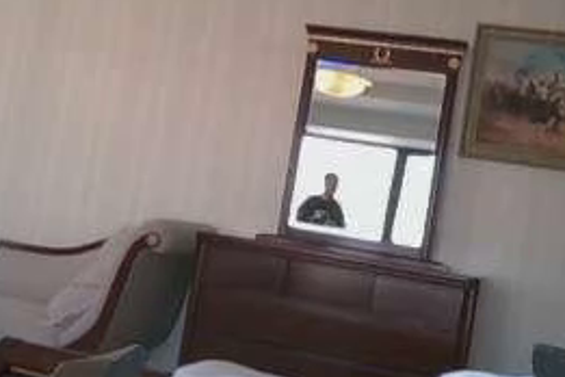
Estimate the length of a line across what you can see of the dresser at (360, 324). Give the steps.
Actual span ~ 112.5 cm
Edge pixels: (194, 289), (467, 347)
Span in the image = sqrt((467 - 194)**2 + (347 - 289)**2) = 279 px
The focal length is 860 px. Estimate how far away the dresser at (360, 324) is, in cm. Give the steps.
Depth = focal length * actual span / span in the image = 860 * 112.5 / 279 = 346.8 cm
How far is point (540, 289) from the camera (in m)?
3.686
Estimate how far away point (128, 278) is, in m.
3.361
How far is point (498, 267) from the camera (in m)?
3.735
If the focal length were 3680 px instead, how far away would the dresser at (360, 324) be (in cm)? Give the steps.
Depth = focal length * actual span / span in the image = 3680 * 112.5 / 279 = 1483.9 cm
